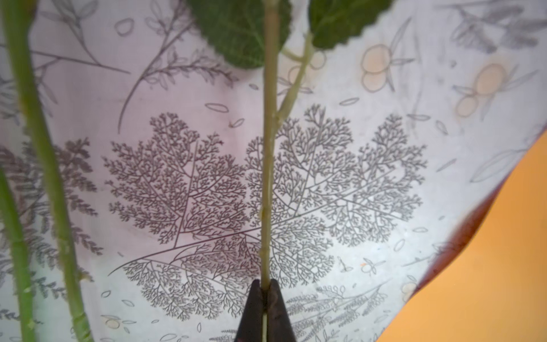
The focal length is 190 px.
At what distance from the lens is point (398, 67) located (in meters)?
0.072

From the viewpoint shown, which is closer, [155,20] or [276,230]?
[155,20]

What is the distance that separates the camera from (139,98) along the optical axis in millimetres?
72

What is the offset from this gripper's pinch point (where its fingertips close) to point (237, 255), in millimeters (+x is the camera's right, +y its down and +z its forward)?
(-14, -15, 3)

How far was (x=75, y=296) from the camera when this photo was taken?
0.333ft

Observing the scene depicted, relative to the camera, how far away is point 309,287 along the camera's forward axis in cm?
10.5

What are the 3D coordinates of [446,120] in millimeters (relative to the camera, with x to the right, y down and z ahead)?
(75, -23, 79)

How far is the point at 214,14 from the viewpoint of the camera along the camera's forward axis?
0.215ft

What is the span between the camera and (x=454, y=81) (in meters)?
0.074

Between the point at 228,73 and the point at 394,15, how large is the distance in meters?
0.061

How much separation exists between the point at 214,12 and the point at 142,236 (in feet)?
0.305

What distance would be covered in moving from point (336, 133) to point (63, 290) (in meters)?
0.155

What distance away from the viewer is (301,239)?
9.5 cm

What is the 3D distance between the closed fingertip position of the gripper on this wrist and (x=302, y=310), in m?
0.034

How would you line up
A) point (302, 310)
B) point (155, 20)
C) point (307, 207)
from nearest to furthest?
point (155, 20) < point (307, 207) < point (302, 310)

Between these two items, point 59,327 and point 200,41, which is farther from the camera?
point 59,327

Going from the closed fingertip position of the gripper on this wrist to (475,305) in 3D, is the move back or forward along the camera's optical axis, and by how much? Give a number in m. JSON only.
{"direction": "forward", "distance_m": 0.020}

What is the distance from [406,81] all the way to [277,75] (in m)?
0.050

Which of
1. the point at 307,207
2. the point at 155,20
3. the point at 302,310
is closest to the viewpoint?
the point at 155,20

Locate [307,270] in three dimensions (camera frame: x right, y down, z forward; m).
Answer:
(0.022, 0.045, 0.101)

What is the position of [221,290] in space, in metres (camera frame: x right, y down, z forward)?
(-0.024, 0.056, 0.104)

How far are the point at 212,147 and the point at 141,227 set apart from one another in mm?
50

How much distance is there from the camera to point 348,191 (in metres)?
0.088

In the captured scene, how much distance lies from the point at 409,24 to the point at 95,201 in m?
0.142

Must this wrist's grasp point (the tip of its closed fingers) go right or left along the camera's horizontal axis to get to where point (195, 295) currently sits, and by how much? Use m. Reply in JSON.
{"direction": "left", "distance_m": 0.038}

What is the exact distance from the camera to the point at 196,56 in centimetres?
6.9

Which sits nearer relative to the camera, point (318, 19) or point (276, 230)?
point (318, 19)
